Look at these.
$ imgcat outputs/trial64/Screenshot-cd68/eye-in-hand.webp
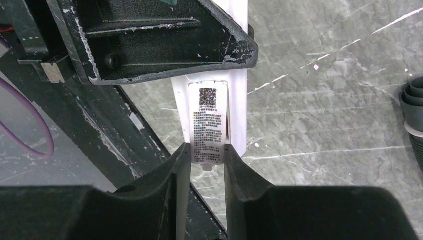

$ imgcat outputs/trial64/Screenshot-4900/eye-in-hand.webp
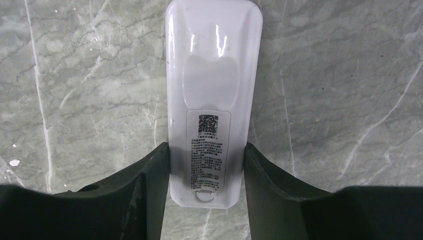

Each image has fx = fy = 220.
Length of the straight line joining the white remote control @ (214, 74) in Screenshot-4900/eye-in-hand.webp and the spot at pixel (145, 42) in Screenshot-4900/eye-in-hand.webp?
about 1.9 in
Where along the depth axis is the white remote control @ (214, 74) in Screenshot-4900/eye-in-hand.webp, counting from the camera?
about 4.4 in
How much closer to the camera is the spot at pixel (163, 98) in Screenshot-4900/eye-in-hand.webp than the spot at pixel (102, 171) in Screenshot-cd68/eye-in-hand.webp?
9.2 in
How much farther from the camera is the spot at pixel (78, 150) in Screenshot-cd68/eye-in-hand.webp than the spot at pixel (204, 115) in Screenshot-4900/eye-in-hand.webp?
9.4 in
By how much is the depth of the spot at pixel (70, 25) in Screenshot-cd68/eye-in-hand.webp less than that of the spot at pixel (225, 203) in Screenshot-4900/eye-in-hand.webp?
2.2 in
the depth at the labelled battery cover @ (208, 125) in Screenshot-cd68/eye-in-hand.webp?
about 5.5 in
